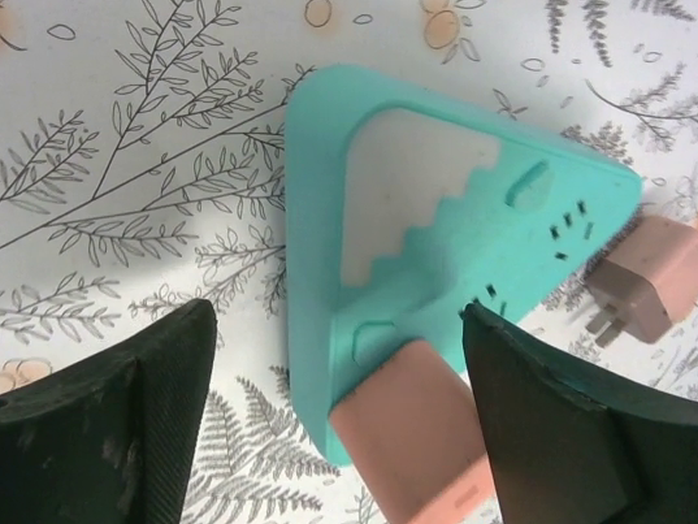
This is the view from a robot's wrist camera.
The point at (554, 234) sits 0.18 metres from the camera.
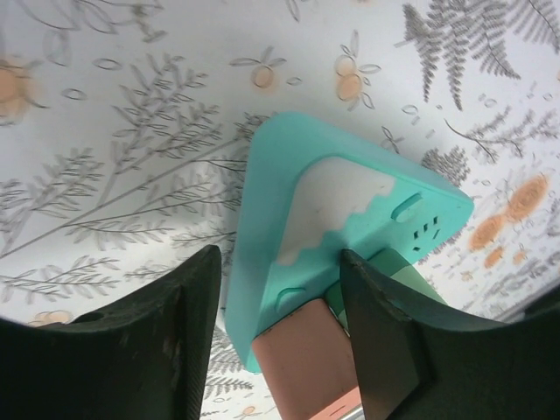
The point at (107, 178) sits 0.14 metres from the camera.
